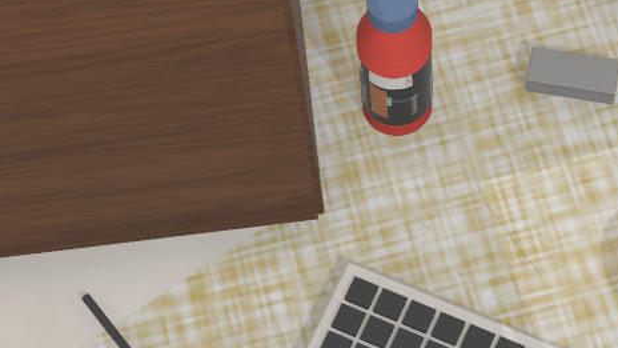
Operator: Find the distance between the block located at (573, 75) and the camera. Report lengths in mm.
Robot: 1023 mm
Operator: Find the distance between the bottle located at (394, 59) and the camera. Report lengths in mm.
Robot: 944 mm
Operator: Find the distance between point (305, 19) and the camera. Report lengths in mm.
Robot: 1074 mm
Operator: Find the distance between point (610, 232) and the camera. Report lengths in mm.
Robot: 994 mm
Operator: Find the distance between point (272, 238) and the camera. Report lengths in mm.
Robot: 1009 mm
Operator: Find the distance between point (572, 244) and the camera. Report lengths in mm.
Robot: 993 mm
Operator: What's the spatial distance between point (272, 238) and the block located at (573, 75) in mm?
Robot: 219 mm
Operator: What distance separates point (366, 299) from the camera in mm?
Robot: 969 mm
